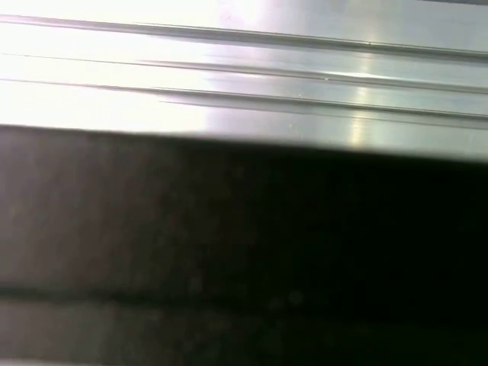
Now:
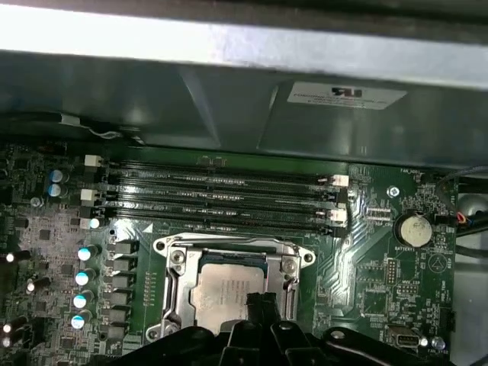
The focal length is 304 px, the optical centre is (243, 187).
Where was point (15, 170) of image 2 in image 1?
out of view
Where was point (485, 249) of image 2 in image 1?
out of view
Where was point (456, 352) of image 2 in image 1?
out of view
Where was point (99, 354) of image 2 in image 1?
out of view
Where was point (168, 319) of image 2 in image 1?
out of view
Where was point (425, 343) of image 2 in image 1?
out of view
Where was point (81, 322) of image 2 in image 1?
out of view
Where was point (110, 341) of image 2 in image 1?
out of view
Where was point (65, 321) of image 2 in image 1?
out of view
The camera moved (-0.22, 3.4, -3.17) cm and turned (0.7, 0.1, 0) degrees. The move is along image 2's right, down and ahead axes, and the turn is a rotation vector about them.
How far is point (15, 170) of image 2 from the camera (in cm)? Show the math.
In image 1: out of view, so can't triangulate
Estimated depth ≈ 19.5 cm
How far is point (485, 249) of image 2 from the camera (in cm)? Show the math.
In image 1: out of view, so can't triangulate
Estimated depth ≈ 21.3 cm
